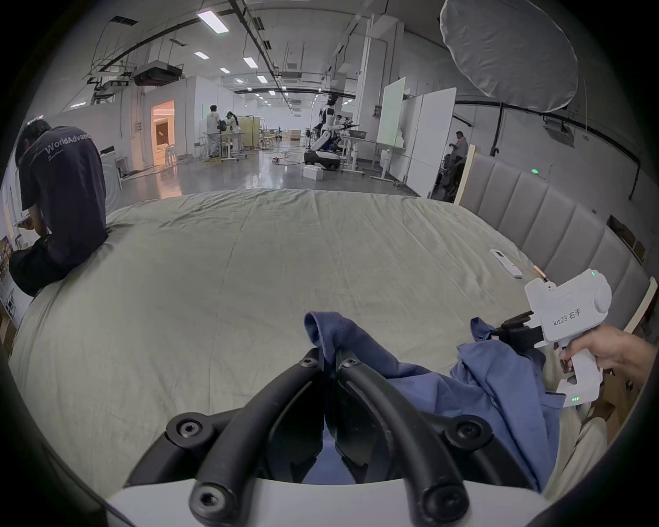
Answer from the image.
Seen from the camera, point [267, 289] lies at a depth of 0.337 m.
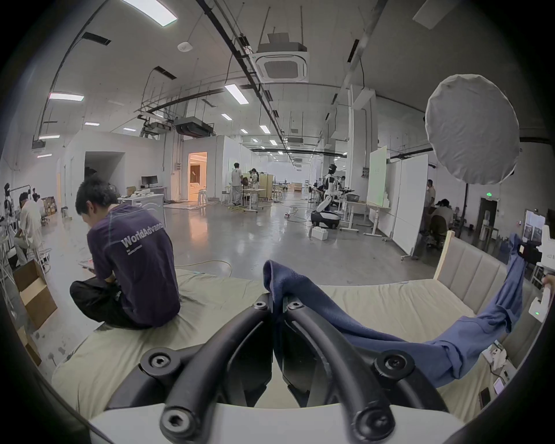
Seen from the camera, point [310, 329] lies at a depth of 0.068 m.
